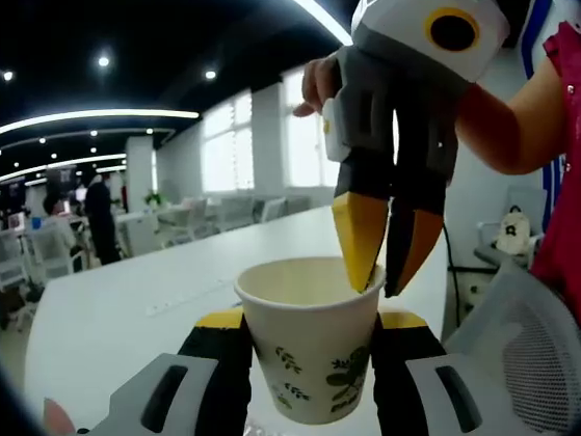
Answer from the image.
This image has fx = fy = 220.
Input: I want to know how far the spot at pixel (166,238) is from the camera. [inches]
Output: About 111 inches from the camera.
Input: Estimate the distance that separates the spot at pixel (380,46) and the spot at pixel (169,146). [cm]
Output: Around 656 centimetres, point to point.
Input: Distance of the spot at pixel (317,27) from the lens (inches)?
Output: 78 inches from the camera.
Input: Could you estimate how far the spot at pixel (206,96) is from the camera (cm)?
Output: Around 373 centimetres.
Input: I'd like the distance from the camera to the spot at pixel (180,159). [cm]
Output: It's roughly 498 centimetres from the lens.
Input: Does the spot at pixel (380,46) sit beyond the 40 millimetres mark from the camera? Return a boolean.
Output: true
